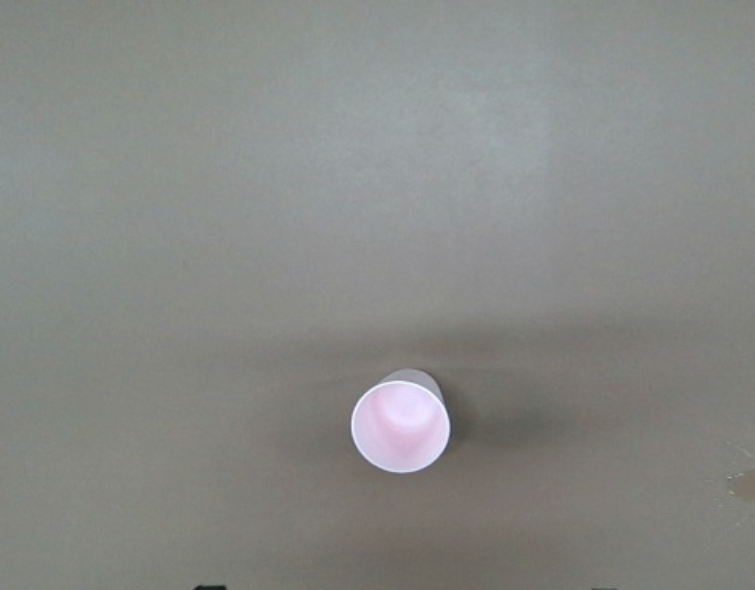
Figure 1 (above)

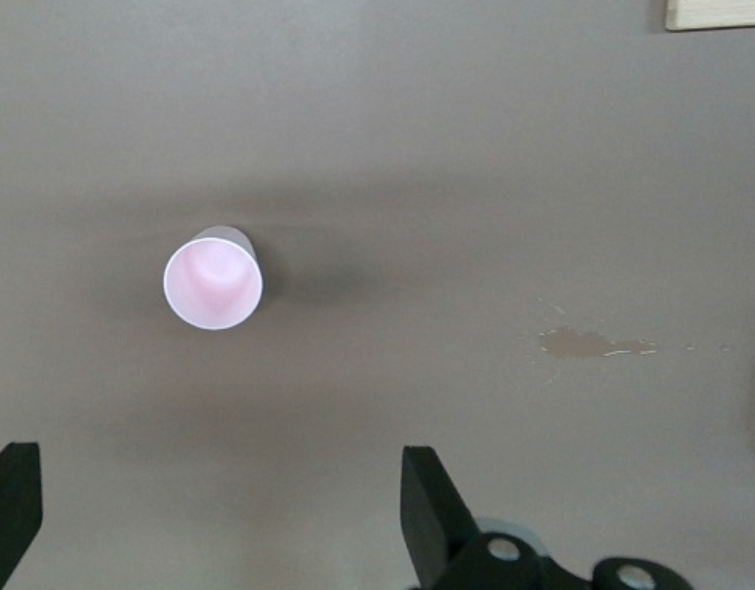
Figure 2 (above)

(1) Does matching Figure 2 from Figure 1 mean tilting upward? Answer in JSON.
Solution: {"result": "no"}
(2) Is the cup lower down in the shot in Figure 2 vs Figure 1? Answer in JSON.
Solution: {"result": "no"}
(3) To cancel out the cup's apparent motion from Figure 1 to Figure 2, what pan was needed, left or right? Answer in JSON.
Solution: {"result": "left"}
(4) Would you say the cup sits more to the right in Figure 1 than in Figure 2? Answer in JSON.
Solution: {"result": "yes"}
